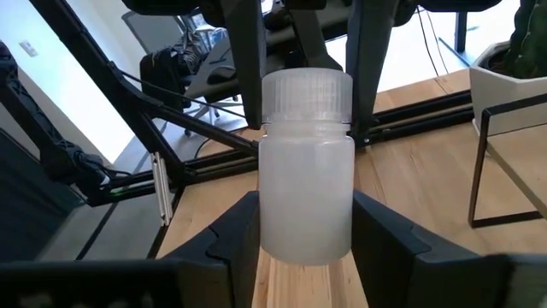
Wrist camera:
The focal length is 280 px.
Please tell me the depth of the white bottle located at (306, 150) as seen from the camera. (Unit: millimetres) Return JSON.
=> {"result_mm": 86}
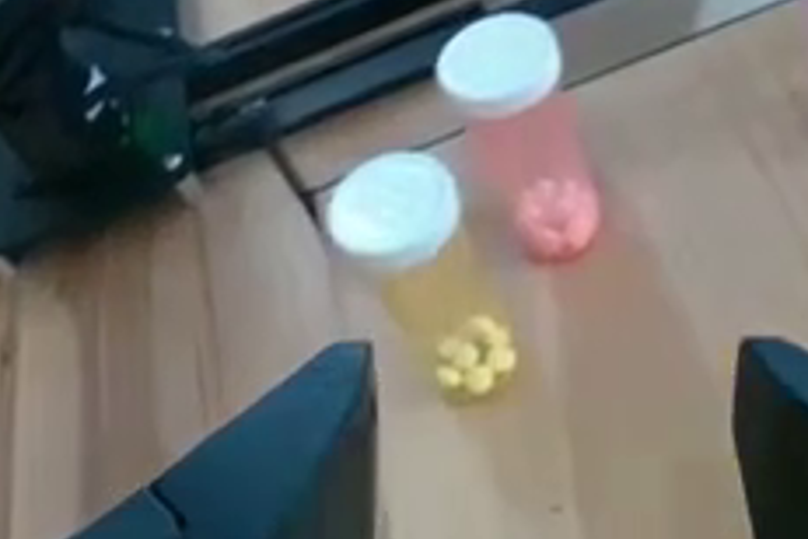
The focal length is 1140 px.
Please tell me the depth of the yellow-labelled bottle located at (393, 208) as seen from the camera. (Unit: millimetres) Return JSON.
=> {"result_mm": 227}
